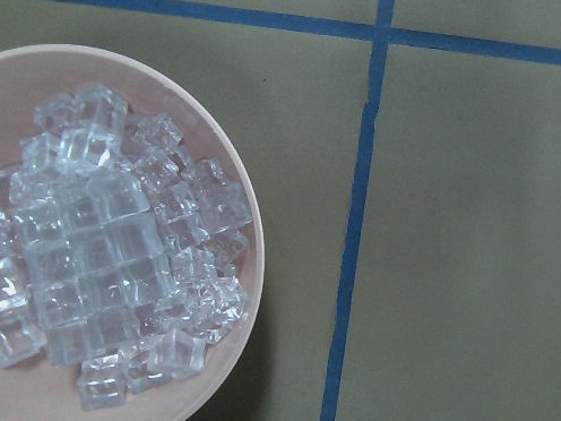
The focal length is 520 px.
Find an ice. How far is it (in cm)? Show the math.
Pixel: (101, 381)
Opposite edges: (97, 358), (105, 406)
Size in pixels = sqrt((105 - 97)^2 + (406 - 358)^2) = 49 px
True size ≈ 2.8 cm
Depth = focal length * true size / size in pixels = 520 * 2.8 / 49 = 29.7 cm
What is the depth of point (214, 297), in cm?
30.0
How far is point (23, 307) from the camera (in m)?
0.30
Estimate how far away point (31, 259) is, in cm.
29.1
